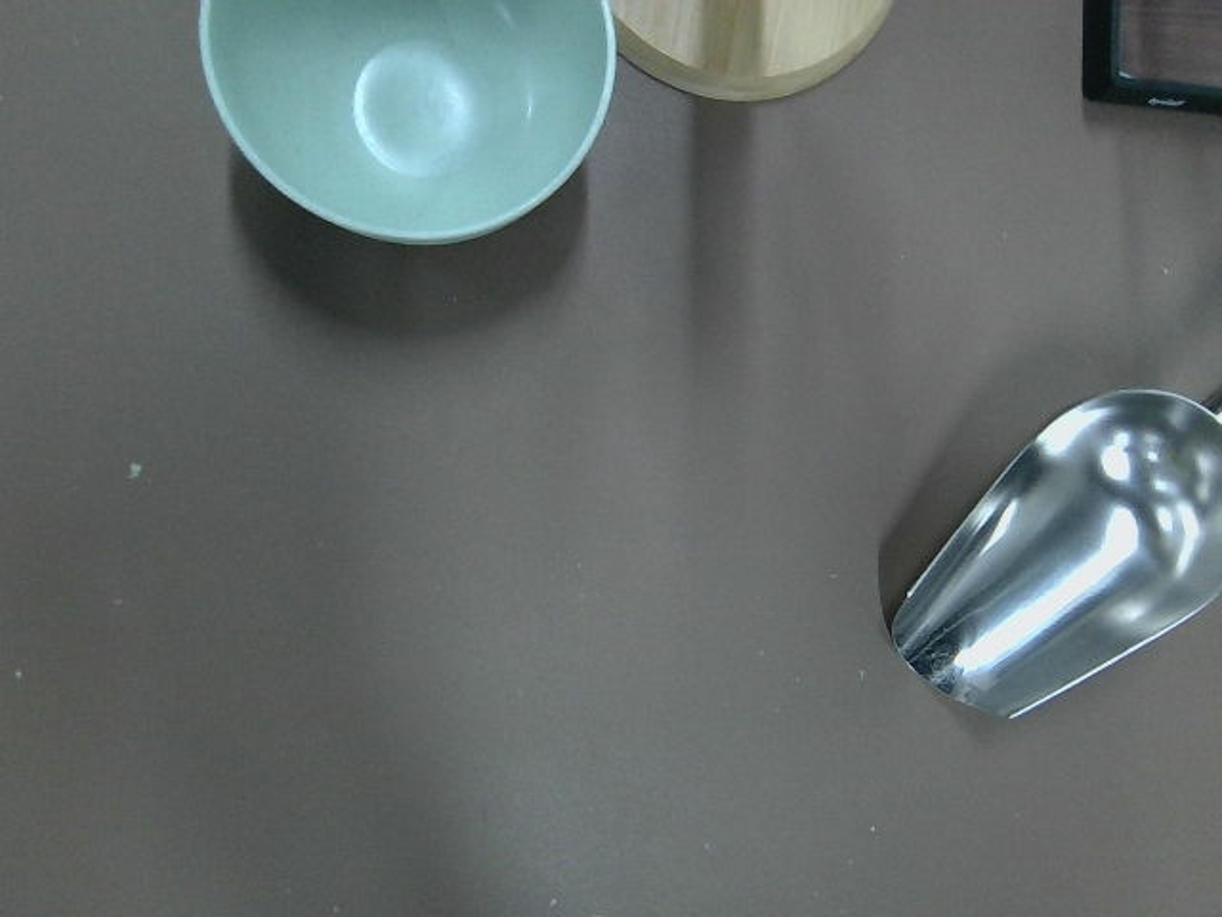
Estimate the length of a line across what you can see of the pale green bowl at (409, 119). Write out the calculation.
Actual size ~ 12.2 cm
Edges: (224, 121), (602, 121)
Apparent size = 602 - 224 = 378 px
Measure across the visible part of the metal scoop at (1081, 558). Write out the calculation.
Actual size ~ 9.3 cm
Edges: (1020, 455), (1135, 648)
Apparent size = sqrt((1135 - 1020)**2 + (648 - 455)**2) = 225 px
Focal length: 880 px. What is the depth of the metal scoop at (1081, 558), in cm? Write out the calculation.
Depth = focal length * actual size / apparent size = 880 * 9.3 / 225 = 36.4 cm
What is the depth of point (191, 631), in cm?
32.9
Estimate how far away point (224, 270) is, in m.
0.334
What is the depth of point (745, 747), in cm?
35.8
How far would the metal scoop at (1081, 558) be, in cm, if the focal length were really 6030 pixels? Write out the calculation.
Depth = focal length * actual size / apparent size = 6030 * 9.3 / 225 = 249.2 cm
